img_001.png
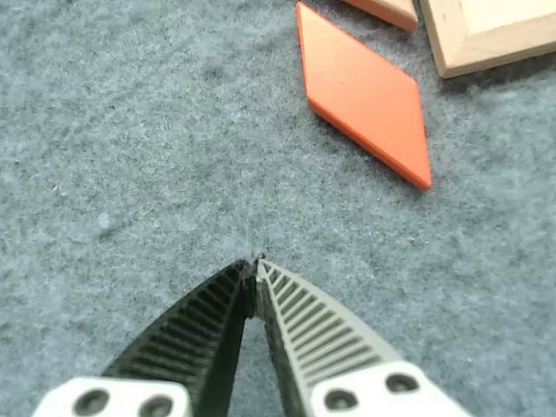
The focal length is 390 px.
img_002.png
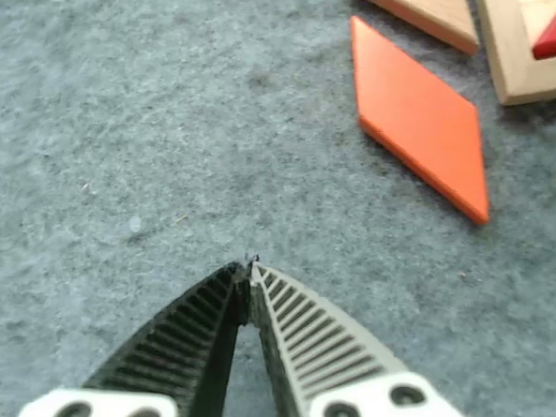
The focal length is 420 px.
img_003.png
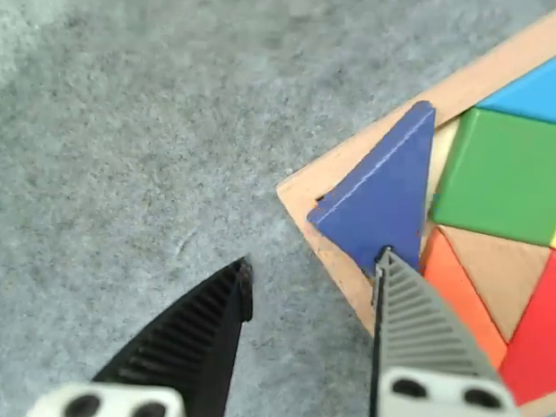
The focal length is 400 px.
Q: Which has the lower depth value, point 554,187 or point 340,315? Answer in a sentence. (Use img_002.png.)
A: When point 554,187 and point 340,315 are compared by distance to the camera, the closer is point 340,315.
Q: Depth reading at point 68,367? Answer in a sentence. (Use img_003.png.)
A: As far as I can tell, point 68,367 is 0.163 m from the camera.
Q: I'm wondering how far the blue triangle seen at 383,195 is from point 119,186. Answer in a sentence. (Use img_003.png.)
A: The distance separating point 119,186 and the blue triangle seen at 383,195 is roughly 0.088 m.
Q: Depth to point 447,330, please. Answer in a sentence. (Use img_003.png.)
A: The estimated depth of point 447,330 from the camera is 0.088 m.
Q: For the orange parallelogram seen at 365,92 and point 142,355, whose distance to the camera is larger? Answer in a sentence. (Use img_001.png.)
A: Of the orange parallelogram seen at 365,92 and point 142,355, the camera is farther from the orange parallelogram seen at 365,92.
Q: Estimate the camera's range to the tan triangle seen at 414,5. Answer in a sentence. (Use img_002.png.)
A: The photo places the tan triangle seen at 414,5 at a depth of 0.133 m.
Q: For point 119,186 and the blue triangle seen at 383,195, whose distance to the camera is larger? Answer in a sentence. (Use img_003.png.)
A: Looking at point 119,186 and the blue triangle seen at 383,195, the one further back is point 119,186.
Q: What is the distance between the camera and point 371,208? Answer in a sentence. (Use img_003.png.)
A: The estimated depth of point 371,208 from the camera is 0.117 m.
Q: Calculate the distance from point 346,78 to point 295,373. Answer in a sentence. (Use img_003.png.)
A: Point 346,78 and point 295,373 sit about 0.109 m from each other.
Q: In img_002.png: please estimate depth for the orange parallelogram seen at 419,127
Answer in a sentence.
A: Relative to the camera, the orange parallelogram seen at 419,127 sits at a depth of 0.129 m.
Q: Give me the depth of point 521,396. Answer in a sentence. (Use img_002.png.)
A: The range from the camera to point 521,396 is 0.125 m.
